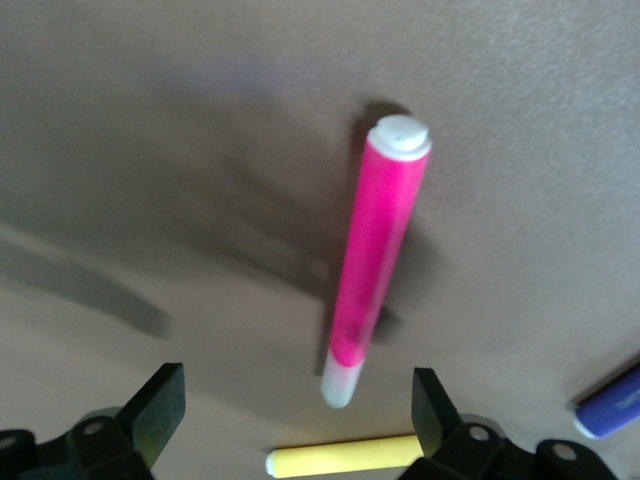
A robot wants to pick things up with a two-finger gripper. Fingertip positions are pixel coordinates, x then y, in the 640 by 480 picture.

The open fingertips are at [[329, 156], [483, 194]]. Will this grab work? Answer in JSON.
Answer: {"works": false, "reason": "off_balance"}

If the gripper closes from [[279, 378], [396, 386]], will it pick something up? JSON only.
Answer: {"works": false, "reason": "off_balance"}

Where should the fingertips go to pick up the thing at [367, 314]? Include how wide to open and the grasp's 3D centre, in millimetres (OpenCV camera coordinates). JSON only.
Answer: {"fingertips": [[304, 293], [409, 303]], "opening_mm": 38, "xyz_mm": [12, 19, 138]}

